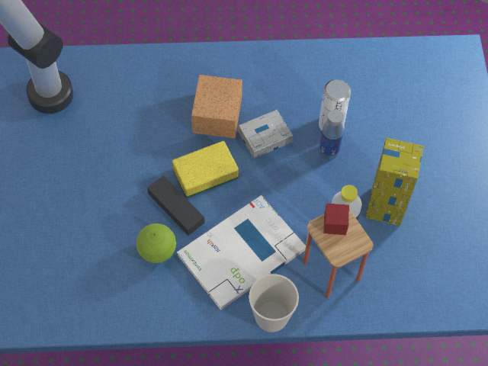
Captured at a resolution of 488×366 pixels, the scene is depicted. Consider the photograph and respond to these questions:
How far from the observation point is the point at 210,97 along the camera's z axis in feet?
6.271

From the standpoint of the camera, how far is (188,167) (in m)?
1.867

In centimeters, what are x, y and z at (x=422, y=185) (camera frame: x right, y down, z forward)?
(36.2, 0.5, 189.7)

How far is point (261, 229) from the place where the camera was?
182.8cm

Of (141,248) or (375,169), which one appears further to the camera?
(375,169)

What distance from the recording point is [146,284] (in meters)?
1.786

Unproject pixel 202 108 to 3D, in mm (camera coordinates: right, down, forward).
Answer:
(-84, -151, 1898)

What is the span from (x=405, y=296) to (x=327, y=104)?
40.6cm

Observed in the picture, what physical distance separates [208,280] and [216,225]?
12.6 cm

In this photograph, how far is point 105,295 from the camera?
1.773m

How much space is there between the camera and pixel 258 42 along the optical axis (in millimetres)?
2064

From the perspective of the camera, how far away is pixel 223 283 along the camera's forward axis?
69.79 inches

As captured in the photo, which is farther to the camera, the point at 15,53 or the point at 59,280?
the point at 15,53

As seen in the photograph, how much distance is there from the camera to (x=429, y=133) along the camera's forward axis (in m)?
1.957

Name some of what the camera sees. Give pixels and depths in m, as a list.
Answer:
- bottle (332,135): 1.842 m
- box (265,133): 1.918 m

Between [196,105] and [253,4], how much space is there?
1.116 metres

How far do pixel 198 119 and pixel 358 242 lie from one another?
1.463ft

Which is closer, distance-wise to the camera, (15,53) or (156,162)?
(156,162)
